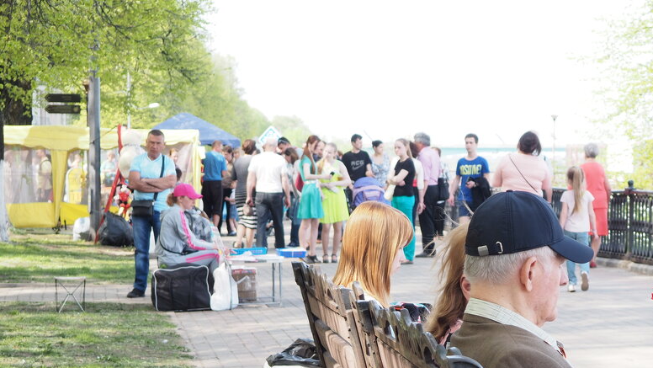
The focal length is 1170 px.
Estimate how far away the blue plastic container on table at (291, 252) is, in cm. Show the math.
Endpoints: (276, 252), (307, 252)
True size ≈ 36.8 cm
Apparent size = 307 - 276 = 31 px
Depth = focal length * true size / apparent size = 1170 * 36.8 / 31 = 1388.9 cm
